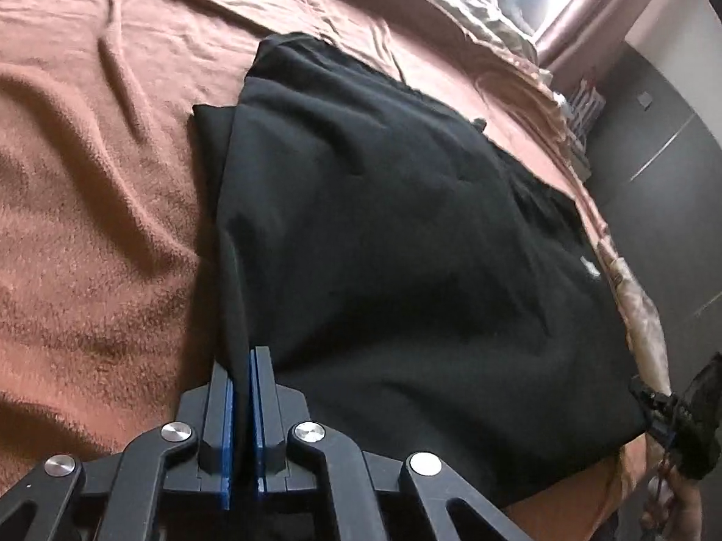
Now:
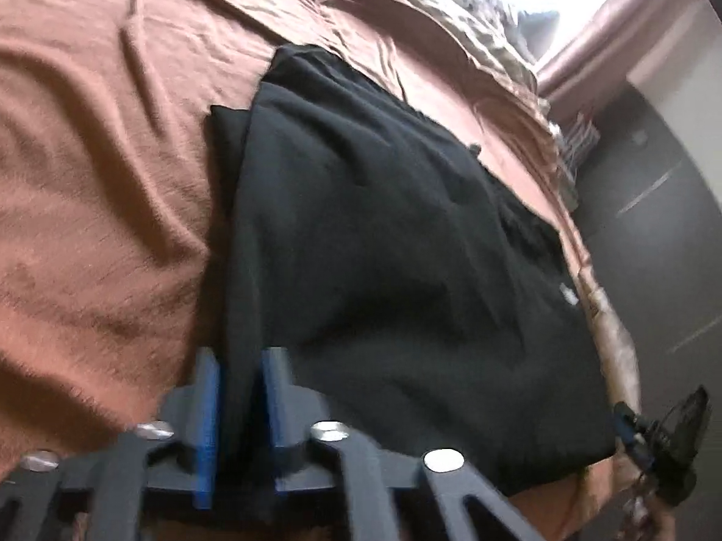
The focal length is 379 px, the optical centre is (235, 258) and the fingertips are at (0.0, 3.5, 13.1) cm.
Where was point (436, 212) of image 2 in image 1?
[440, 194]
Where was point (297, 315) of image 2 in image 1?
[292, 316]
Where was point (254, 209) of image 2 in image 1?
[239, 210]
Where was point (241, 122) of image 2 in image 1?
[225, 119]
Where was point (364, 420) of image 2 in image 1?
[361, 425]
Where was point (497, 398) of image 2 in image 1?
[523, 389]
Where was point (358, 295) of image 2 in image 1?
[358, 291]
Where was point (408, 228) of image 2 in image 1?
[411, 214]
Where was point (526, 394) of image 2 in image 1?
[554, 381]
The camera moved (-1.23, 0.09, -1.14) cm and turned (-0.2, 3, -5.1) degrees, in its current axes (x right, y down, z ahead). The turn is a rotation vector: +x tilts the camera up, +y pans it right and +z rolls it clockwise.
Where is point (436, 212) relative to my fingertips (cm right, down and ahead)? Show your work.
In image 1: (440, 194)
Lens distortion: too large to triangulate
Depth: about 20.6 cm
Right of the camera: about 12.2 cm
Down from the camera: about -2.8 cm
From the fingertips = (right, down, depth) - fingertips = (12.2, -2.8, 20.6) - (0.0, 3.5, 13.1) = (12.2, -6.3, 7.5) cm
Between the fingers? no
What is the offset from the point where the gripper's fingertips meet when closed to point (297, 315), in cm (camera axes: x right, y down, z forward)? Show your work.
In image 1: (292, 316)
Lens distortion: small
Corrected for the turn = (292, 316) rotated by (0.2, -3, 5.1) degrees = (267, 318)
Parallax in x = 267 - 297 = -30 px
Pixels from centre = 267 - 235 = 32 px
Depth = (focal length * move right - pixels from centre * move ahead) / parallax = (379 * (-1.23) - 32 * (-1.14)) / (-30) = (-466.17 - (-36.48)) / (-30) = -429.69 / (-30) = 14.3 cm
Right of the camera = (x - centre x) * depth / focal length = (297 - 235) * 14.3 / 379 = 2.3 cm
Down from the camera = (y - centre y) * depth / focal length = (315 - 258) * 14.3 / 379 = 2.2 cm
From the fingertips = (right, down, depth) - fingertips = (2.3, 2.2, 14.3) - (0.0, 3.5, 13.1) = (2.3, -1.3, 1.2) cm
Between the fingers? no
